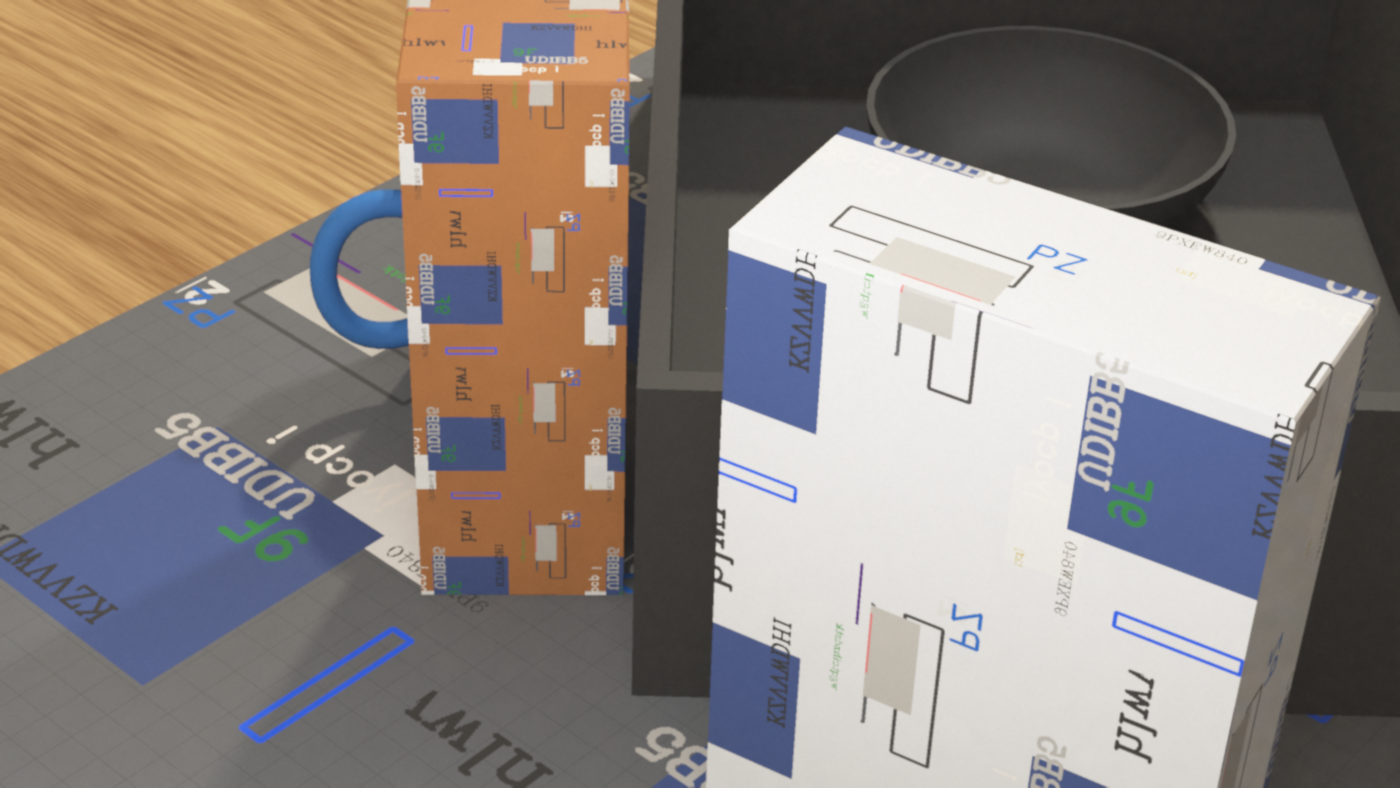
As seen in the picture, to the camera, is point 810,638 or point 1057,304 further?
point 810,638

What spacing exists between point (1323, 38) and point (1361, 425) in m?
0.407

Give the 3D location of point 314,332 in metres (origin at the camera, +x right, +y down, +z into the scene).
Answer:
(-0.146, -0.023, 0.932)

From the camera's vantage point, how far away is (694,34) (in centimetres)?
107.6

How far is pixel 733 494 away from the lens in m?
0.643

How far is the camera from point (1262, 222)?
3.310 feet

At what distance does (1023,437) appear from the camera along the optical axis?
58.2 centimetres

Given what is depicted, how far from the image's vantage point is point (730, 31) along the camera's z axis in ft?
3.527

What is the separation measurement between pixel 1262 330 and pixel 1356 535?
0.619 ft

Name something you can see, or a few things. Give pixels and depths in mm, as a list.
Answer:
- box (517, 290): 741 mm

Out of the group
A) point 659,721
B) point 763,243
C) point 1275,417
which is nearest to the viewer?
point 1275,417

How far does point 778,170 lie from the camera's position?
3.384 feet

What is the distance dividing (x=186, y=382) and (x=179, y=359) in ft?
0.050

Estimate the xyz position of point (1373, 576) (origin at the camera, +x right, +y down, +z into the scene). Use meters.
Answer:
(0.204, 0.055, 0.744)

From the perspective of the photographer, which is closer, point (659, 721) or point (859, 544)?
point (859, 544)

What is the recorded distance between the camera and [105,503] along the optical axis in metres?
0.846

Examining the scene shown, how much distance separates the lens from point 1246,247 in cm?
99.3

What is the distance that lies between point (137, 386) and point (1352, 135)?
508 mm
